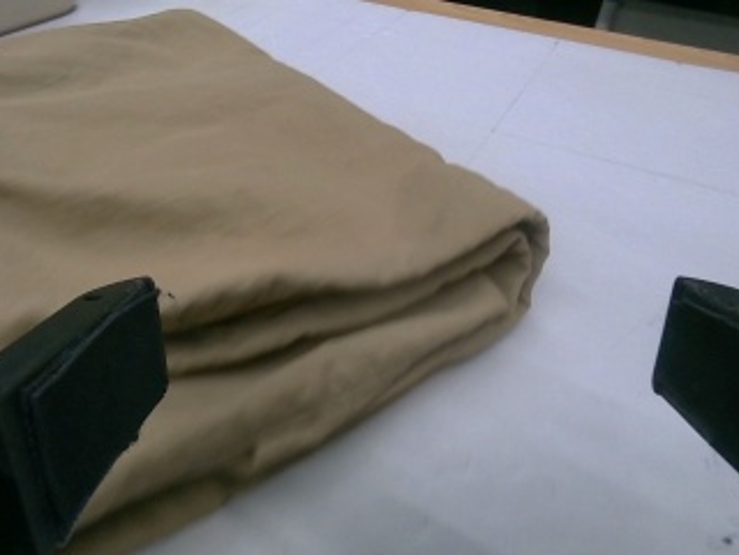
Operator: Range to the spot at pixel column 652, row 89?
Robot: 308 mm
Operator: What's the z-distance of the spot at pixel column 631, row 440 from the camera?
Robot: 146 mm
Operator: What's the camera's distance to the spot at pixel column 54, row 352?
Robot: 63 mm
Operator: In this picture, how far from the camera is the spot at pixel column 560, row 167?
Robot: 245 mm
Operator: Is the spot at pixel column 236, row 75 less than 300 mm out from the lens?
Robot: yes
